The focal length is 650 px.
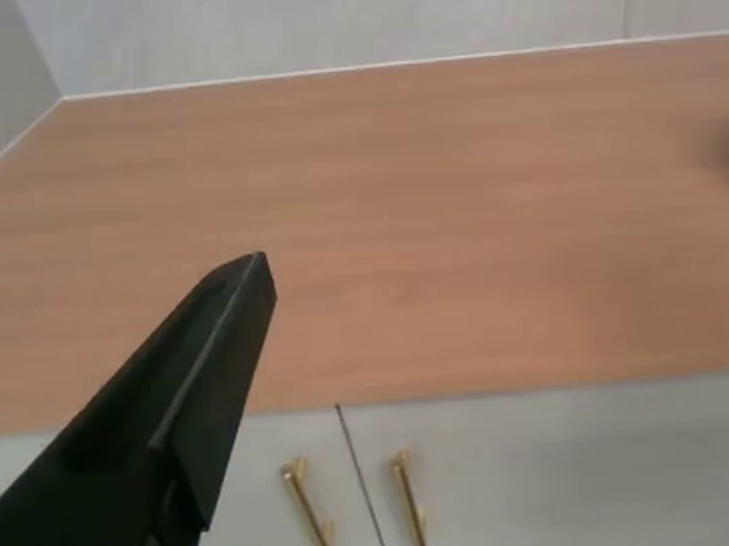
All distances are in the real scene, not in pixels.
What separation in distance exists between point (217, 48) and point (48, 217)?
336 mm

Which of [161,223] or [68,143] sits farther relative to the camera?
[68,143]

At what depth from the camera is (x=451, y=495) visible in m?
0.483

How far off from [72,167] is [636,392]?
61.2 cm

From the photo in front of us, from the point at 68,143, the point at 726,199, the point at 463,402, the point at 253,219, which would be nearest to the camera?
the point at 463,402

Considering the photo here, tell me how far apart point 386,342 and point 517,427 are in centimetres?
10.7

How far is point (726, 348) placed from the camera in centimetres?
36.3

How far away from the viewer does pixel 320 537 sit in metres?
0.501

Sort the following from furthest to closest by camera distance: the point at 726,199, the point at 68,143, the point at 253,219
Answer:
the point at 68,143, the point at 253,219, the point at 726,199

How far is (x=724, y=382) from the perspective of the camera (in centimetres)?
38.1

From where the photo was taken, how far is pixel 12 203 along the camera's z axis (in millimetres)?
683

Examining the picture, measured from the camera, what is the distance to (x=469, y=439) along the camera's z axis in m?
0.435

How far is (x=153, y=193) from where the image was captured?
2.138ft

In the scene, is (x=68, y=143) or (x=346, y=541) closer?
(x=346, y=541)

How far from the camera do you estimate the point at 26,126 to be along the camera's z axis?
2.688ft

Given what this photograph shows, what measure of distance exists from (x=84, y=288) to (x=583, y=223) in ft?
1.287

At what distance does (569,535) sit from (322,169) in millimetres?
403

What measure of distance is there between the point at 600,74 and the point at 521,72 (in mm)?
96

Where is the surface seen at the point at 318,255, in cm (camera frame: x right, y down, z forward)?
(-3.4, -1.3, 51.6)

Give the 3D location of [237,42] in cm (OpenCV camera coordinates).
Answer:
(-15.6, -28.9, 85.4)

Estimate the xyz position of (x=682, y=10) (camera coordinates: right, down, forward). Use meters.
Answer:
(0.399, -0.332, 0.769)

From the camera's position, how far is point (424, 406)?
412 mm

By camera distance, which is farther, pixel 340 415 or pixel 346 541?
pixel 346 541
